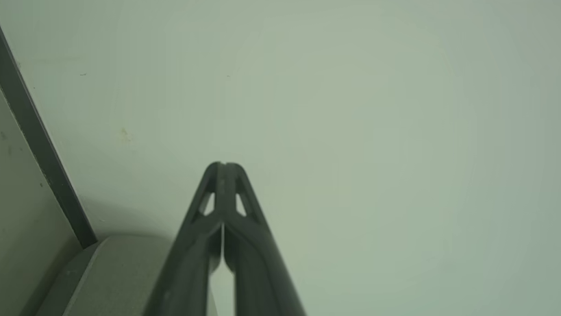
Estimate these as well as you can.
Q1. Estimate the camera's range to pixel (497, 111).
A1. 22.4 in

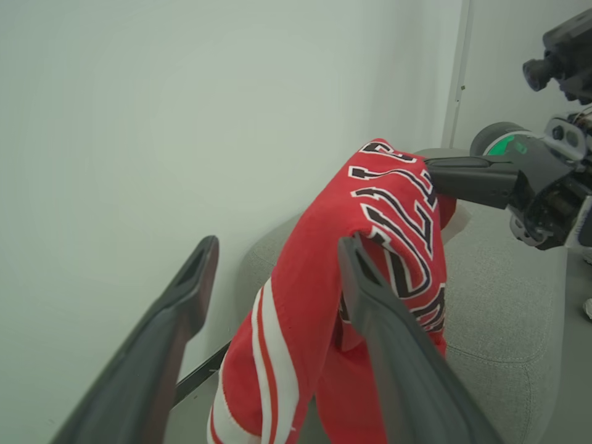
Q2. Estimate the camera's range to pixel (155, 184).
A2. 18.5 in

